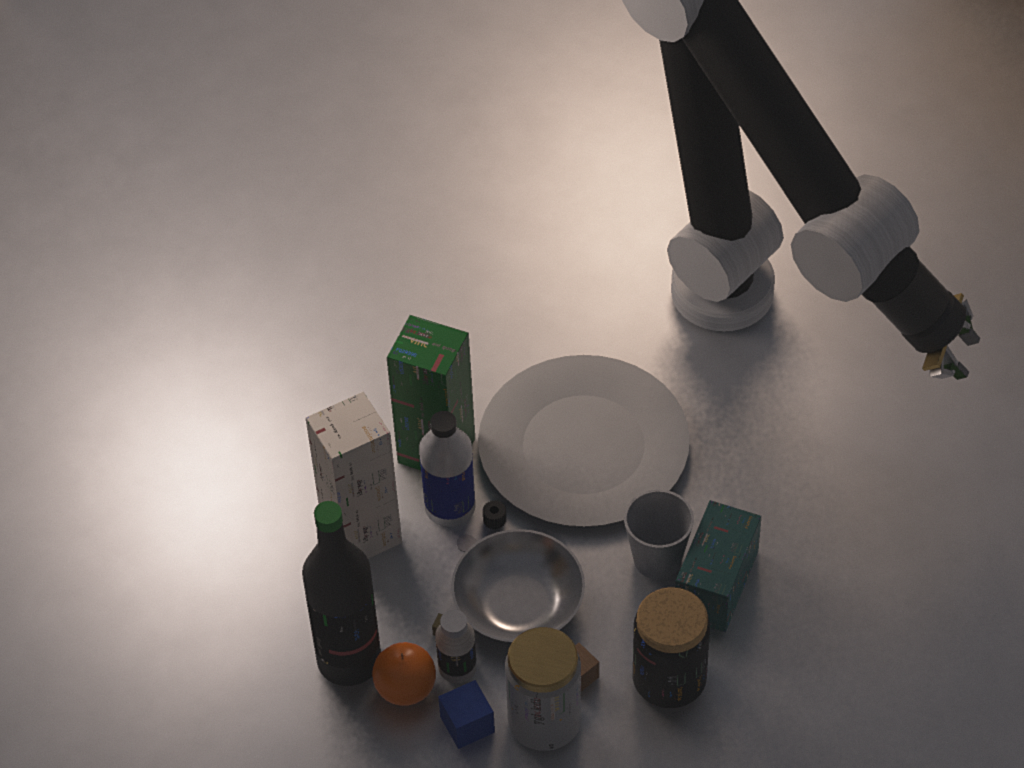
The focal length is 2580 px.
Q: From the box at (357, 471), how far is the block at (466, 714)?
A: about 0.30m
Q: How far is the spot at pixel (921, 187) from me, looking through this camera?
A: about 3.42m
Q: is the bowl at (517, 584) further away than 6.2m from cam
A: no
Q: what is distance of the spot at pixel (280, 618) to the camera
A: about 3.04m
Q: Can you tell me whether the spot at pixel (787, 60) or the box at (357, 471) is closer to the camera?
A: the box at (357, 471)
